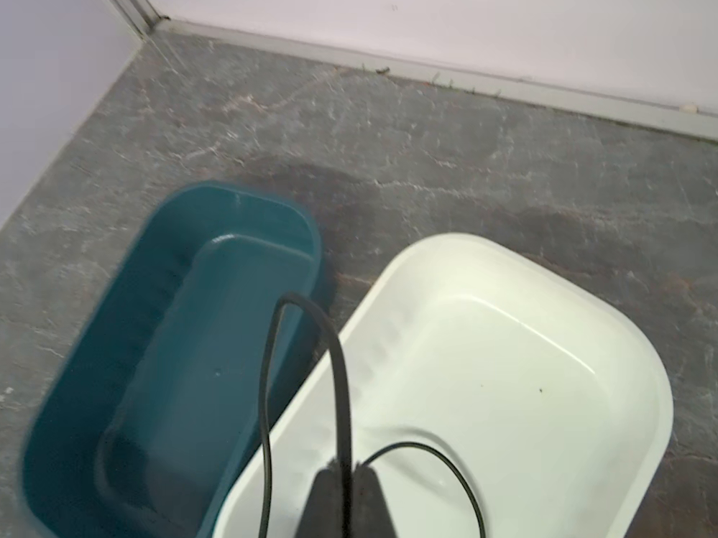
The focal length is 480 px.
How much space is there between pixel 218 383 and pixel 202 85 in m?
0.328

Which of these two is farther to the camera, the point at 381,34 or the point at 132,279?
the point at 381,34

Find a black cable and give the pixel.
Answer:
[343, 404]

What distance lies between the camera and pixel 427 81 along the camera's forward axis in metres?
0.451

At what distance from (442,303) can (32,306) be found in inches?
16.01

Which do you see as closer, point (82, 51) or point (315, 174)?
point (315, 174)

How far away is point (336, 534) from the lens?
7.8cm

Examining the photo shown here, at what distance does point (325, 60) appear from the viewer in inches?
19.60

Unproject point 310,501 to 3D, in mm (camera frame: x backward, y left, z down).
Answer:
(-85, 8, 36)

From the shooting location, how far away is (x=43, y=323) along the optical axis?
464mm

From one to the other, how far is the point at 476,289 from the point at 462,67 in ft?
0.742

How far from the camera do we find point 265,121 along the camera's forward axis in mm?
484

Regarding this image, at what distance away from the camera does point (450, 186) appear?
39.4 centimetres

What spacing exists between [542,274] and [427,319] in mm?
93

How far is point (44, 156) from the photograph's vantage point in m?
0.604

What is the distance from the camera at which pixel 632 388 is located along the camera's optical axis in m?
0.270

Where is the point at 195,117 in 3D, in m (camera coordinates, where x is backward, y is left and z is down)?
(-0.516, 0.181, -0.159)

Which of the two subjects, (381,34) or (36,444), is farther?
(381,34)
